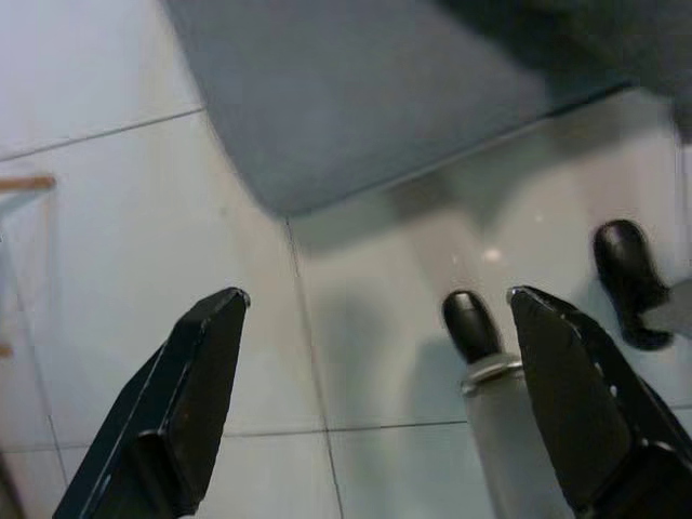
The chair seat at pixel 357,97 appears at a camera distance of 28.7 cm.
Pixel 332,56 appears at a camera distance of 28.7 cm.
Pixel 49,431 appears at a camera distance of 85.1 cm.
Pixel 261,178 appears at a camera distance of 30.6 cm.
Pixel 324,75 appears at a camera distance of 28.9 cm.
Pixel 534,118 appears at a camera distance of 28.5 cm.
